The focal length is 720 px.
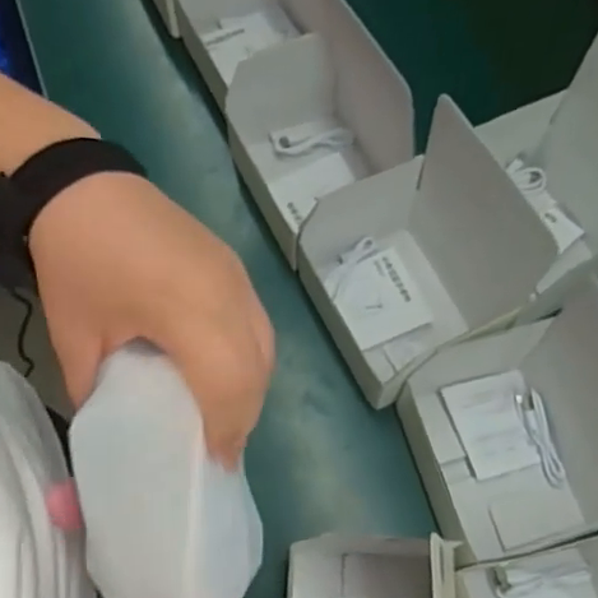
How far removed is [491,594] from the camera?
0.537 m

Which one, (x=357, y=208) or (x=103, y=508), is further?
(x=357, y=208)

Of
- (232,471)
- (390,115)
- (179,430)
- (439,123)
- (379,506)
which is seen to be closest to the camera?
(179,430)

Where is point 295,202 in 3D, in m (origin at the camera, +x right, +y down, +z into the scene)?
(-0.003, -0.090, 0.673)

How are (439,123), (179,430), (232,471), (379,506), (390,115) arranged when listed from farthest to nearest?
1. (390,115)
2. (379,506)
3. (439,123)
4. (232,471)
5. (179,430)

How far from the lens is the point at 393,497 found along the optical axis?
0.579 m

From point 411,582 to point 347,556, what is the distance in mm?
52

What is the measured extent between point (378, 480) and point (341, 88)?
1.188ft

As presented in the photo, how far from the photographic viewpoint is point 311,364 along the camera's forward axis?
0.630m

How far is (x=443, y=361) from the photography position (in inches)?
24.41

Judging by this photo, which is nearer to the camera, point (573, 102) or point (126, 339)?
point (126, 339)

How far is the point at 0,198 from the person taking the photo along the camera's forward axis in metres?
0.314

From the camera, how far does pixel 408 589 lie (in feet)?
1.782

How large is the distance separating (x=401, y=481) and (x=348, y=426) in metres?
0.064

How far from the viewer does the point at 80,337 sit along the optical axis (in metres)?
0.315

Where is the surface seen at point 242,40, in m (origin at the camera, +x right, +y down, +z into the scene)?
(-0.058, -0.267, 0.758)

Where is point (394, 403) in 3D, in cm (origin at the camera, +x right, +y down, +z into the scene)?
(8.2, 8.9, 61.2)

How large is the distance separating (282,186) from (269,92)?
0.087 m

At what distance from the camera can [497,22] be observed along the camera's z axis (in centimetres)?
108.8

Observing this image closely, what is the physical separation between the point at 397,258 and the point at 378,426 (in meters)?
0.154

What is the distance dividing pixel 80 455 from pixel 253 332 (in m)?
0.088

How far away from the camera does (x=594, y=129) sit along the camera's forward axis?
57.3 centimetres

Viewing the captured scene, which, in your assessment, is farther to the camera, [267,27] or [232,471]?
[267,27]
